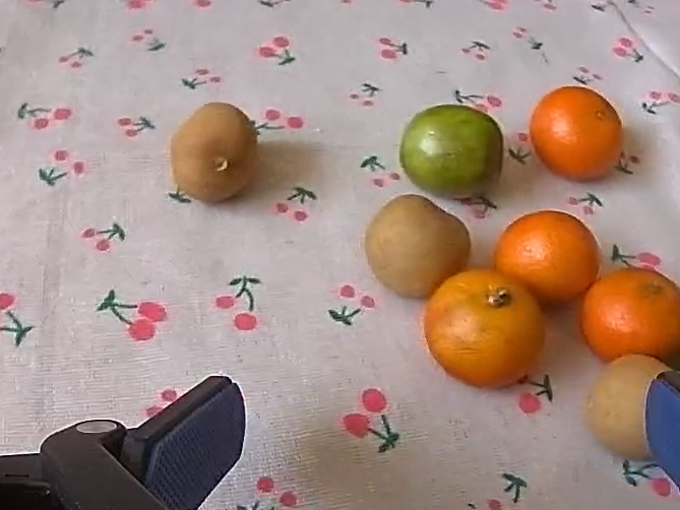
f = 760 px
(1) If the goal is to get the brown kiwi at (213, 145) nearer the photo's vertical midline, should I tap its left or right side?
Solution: left
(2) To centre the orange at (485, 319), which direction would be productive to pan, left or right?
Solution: right
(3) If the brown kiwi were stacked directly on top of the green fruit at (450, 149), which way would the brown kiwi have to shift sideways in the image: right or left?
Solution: right
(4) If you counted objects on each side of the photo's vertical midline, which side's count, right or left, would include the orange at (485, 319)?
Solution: right
